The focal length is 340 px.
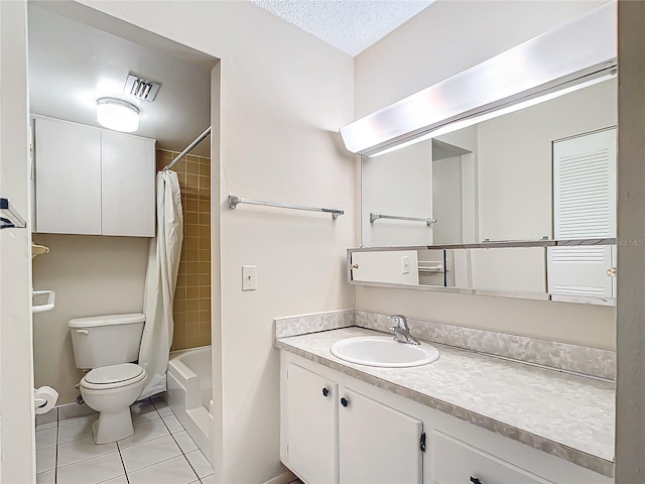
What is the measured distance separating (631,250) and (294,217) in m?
1.60

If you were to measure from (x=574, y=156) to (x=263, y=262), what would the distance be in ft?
4.44

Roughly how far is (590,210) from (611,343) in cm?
45

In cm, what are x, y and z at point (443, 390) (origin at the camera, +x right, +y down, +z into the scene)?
(38, 46, 105)

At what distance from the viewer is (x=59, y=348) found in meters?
2.48

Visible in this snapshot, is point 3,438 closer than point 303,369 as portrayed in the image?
Yes

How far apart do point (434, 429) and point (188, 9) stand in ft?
6.18

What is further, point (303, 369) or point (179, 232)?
point (179, 232)

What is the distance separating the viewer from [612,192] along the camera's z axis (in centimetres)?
111

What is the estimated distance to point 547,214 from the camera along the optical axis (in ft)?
4.14

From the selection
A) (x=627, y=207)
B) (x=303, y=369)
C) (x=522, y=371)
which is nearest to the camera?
(x=627, y=207)

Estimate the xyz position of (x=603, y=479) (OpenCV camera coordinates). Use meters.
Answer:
(0.61, 0.51, 0.73)

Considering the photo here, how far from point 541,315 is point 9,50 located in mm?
2029

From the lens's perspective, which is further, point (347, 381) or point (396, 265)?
point (396, 265)

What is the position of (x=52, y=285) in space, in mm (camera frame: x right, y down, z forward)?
(-1944, 316, 2436)

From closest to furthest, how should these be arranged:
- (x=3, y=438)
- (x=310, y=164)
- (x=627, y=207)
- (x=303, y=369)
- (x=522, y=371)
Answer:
(x=627, y=207) < (x=3, y=438) < (x=522, y=371) < (x=303, y=369) < (x=310, y=164)

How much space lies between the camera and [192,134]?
8.84 feet

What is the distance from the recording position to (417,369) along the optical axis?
1.25 metres

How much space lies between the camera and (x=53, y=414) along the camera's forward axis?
2.43 m

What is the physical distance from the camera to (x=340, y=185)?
2.01 metres

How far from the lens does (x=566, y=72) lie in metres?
1.17

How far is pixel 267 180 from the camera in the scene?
1.70 meters

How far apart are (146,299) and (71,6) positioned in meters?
2.01
